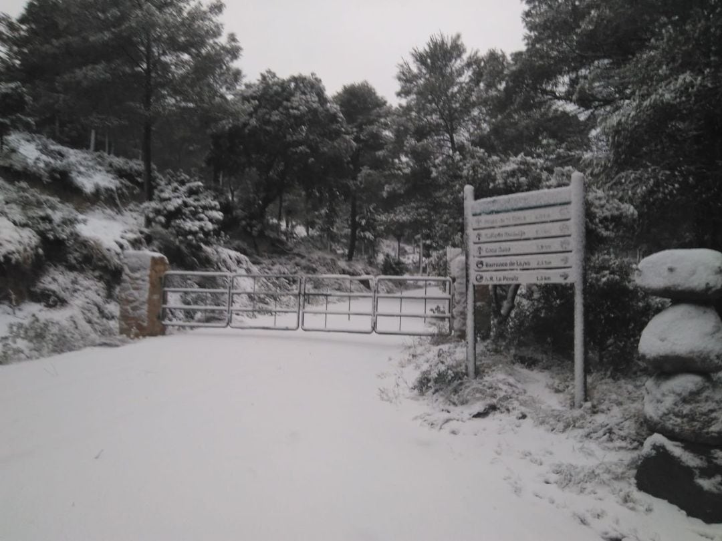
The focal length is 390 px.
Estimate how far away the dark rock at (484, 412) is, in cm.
391.8
